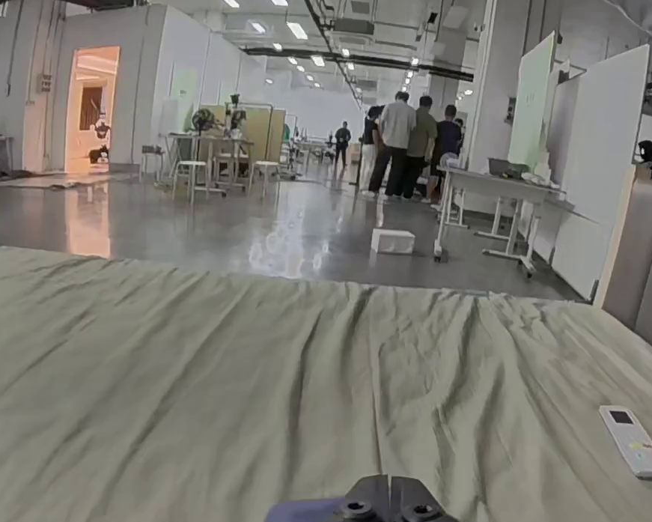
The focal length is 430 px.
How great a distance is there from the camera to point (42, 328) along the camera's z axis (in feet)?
1.977

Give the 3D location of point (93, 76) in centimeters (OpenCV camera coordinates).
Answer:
(-430.0, -335.4, 665.3)

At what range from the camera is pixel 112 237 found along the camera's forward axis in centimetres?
337.7

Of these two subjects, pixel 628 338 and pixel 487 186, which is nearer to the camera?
pixel 628 338

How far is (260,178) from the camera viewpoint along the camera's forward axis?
700.3 cm

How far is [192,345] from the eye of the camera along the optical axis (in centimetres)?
60.8

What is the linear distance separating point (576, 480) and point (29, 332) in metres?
0.796

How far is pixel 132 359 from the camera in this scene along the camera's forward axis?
54.7 cm

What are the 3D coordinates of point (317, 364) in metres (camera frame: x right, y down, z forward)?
(-0.014, 0.144, 0.586)

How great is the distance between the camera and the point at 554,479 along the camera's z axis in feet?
1.191

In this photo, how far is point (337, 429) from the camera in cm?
44.6

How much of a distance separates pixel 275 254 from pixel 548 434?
283.4cm

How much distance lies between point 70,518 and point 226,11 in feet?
28.874

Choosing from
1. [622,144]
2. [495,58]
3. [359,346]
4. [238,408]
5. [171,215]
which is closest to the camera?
[238,408]

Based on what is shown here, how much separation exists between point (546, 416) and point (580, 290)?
99.45 inches

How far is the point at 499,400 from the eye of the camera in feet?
1.697

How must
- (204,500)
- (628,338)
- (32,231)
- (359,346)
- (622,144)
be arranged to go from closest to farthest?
1. (204,500)
2. (359,346)
3. (628,338)
4. (622,144)
5. (32,231)

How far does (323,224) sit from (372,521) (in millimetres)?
4290

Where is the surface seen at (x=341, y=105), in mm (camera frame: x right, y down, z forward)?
(218, -2737, 7231)

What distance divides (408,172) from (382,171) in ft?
1.311

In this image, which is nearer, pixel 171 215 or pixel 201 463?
pixel 201 463

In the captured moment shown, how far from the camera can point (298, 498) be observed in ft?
1.130
